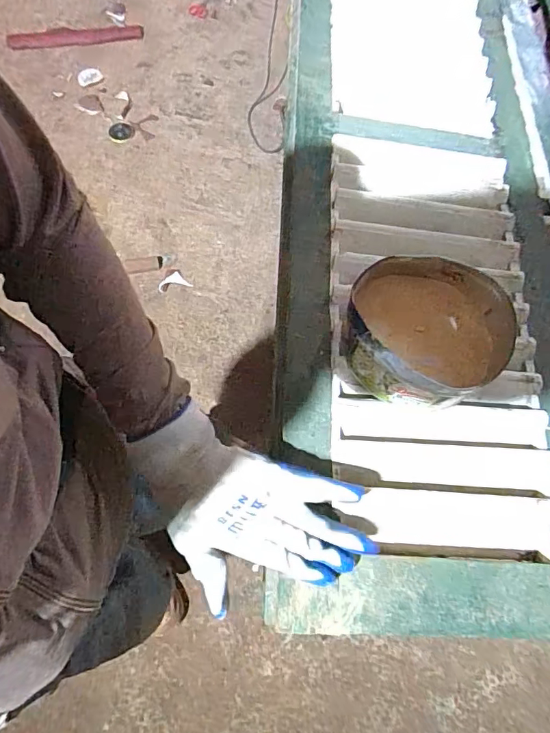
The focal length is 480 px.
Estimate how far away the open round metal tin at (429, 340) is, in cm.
47.2
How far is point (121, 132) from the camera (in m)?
1.615
